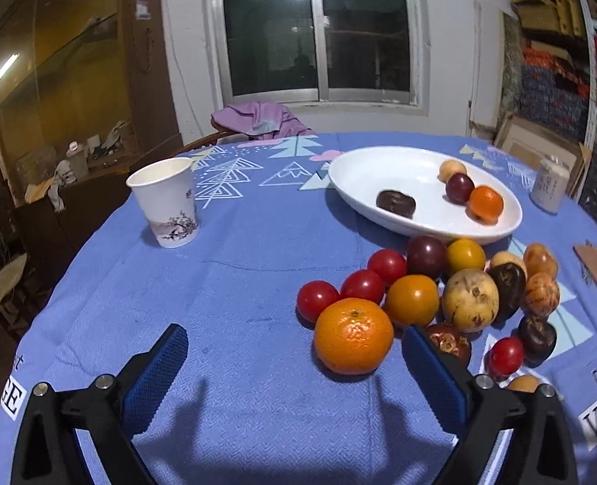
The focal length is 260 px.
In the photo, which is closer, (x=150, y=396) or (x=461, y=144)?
(x=150, y=396)

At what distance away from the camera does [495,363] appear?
0.121 m

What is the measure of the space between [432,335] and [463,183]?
220mm

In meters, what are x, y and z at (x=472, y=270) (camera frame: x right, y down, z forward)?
(0.124, 0.019, 0.157)

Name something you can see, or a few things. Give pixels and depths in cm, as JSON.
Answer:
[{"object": "paper cup", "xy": [166, 205], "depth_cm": 23.4}, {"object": "big orange", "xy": [354, 335], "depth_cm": 13.1}]

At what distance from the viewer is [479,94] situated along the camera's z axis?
107.4 cm

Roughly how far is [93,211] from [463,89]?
1999 millimetres

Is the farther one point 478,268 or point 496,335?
point 478,268

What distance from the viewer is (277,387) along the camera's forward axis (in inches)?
5.56

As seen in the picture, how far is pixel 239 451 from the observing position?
10.7cm

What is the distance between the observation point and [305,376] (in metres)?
0.147

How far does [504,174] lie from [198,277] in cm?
56.3

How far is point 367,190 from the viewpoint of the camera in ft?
1.072

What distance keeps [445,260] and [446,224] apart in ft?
0.320

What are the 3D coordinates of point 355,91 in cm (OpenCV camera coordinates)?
(32.2, -85.0, 128.2)

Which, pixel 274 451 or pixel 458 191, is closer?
pixel 274 451

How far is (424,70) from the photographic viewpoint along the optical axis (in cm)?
111.8

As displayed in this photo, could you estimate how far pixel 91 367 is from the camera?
0.138 meters
